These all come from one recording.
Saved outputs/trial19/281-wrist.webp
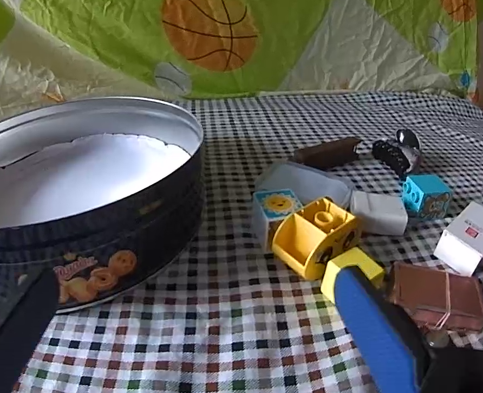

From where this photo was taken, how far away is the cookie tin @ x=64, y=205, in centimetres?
27.5 centimetres
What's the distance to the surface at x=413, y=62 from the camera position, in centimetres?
58.1 centimetres
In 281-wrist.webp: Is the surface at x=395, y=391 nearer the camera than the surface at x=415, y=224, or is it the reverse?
The surface at x=395, y=391
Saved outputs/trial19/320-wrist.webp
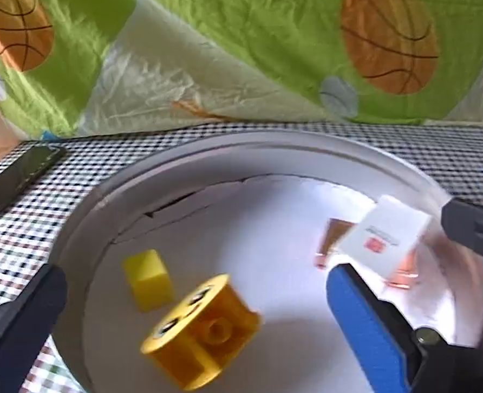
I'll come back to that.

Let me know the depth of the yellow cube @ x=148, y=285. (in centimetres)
20.1 centimetres
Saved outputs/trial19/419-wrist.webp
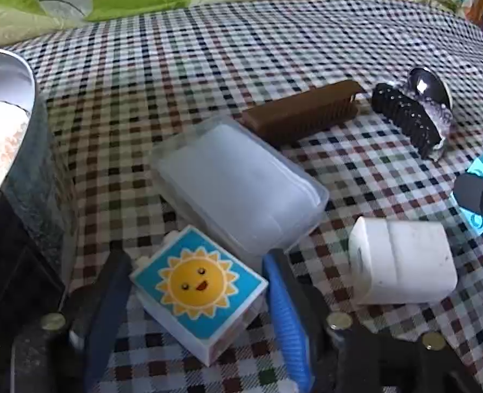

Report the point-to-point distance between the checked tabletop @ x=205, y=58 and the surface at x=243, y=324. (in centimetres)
23.6 centimetres
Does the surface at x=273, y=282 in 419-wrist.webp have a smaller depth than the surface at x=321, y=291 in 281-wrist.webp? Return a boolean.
True
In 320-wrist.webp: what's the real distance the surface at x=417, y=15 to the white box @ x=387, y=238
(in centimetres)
32.6 centimetres
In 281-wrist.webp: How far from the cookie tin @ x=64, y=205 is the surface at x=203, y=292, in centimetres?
16.1 centimetres
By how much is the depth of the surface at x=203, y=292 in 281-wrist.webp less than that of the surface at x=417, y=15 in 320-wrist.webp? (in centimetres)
13.1 centimetres
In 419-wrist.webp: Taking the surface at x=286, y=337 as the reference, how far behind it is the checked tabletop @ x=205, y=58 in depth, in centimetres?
18.4 centimetres
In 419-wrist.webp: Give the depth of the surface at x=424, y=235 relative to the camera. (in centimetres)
13.8 centimetres
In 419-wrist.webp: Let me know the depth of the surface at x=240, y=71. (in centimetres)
26.0 centimetres
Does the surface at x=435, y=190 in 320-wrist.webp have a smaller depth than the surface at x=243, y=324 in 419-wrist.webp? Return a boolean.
False
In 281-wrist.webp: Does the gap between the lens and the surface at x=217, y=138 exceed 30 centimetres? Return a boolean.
True
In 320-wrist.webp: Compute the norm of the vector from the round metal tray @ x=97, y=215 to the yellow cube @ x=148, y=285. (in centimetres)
7.4 centimetres
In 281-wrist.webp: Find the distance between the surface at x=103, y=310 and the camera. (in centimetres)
19.0 centimetres
